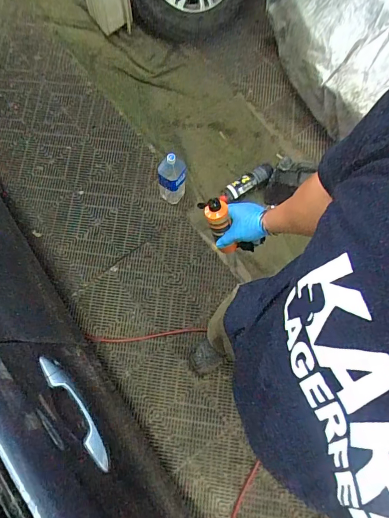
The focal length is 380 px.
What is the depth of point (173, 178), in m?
1.498
